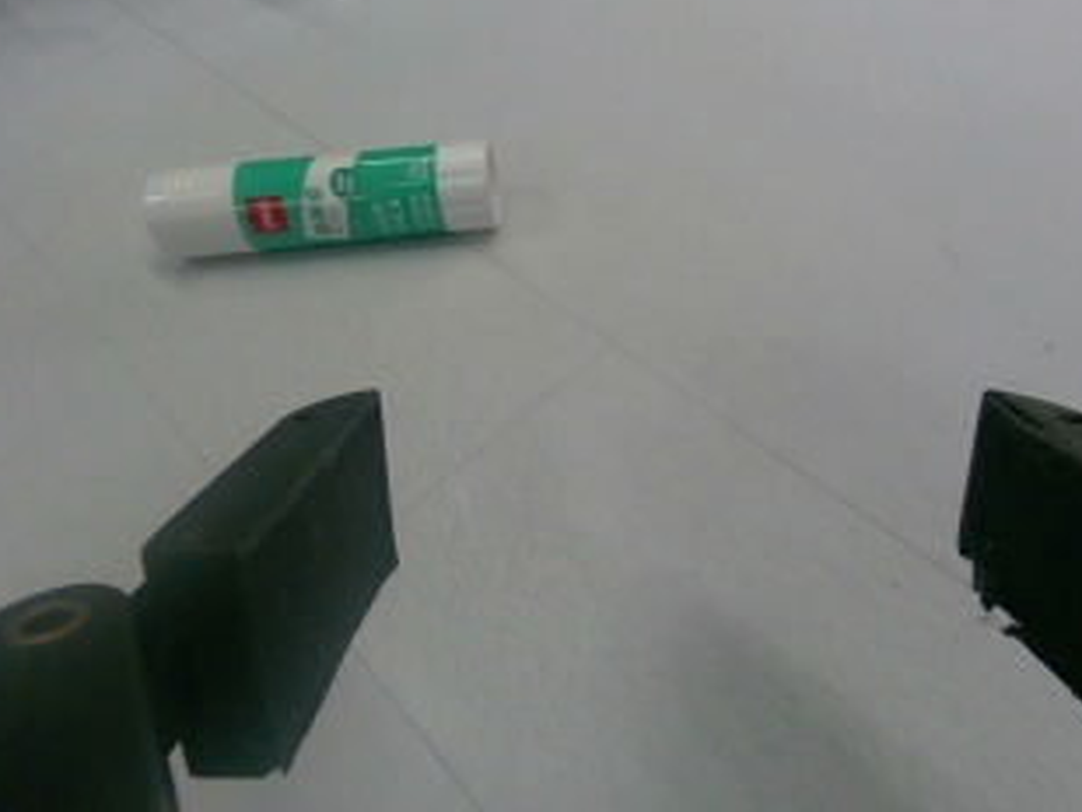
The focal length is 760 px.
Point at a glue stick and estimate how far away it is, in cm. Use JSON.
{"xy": [400, 190], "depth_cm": 20.9}
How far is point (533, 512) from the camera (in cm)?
16.7
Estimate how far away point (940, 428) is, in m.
0.175
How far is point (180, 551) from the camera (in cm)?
6.3
